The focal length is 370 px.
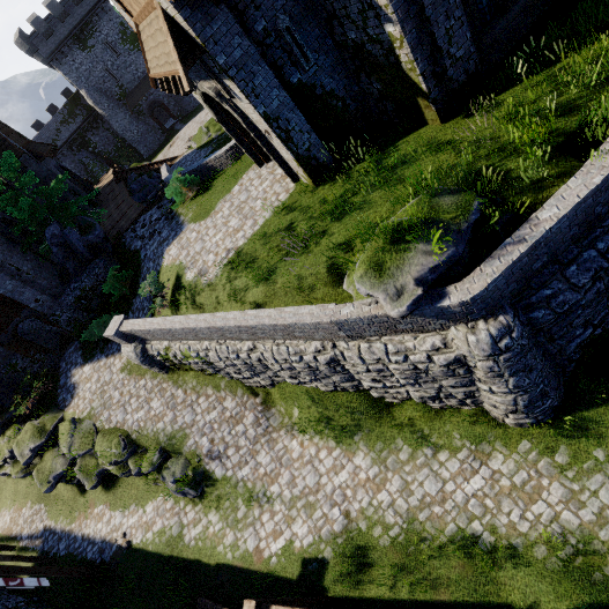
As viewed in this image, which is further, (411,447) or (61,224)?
(61,224)

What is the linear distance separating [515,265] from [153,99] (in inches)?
2241

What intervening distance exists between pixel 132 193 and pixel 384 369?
26021mm

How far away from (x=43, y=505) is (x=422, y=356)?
2262 centimetres

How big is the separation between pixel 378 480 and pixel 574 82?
11.2m

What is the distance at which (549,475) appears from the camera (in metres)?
8.50

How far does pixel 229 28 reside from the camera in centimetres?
917

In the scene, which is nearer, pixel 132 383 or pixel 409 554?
pixel 409 554

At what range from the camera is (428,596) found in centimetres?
852

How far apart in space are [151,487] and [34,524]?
30.8 feet

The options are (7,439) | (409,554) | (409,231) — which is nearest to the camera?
(409,231)

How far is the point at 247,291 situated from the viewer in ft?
39.2

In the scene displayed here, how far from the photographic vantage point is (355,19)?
908 centimetres

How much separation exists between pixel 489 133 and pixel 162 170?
65.7 ft

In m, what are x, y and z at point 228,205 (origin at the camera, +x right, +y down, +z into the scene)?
(-3.22, -4.25, 15.99)

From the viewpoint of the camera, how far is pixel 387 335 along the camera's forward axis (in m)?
8.81

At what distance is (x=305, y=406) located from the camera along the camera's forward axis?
12.7m

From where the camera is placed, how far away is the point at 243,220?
47.0 feet

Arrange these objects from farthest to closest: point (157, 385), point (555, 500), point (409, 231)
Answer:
point (157, 385)
point (555, 500)
point (409, 231)

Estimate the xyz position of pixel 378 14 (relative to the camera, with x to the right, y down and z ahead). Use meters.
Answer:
(1.71, -6.65, 8.37)

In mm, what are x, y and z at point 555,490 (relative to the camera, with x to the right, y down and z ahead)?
(5855, 4338, 8334)

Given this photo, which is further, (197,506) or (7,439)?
(7,439)

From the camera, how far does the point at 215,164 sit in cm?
1892
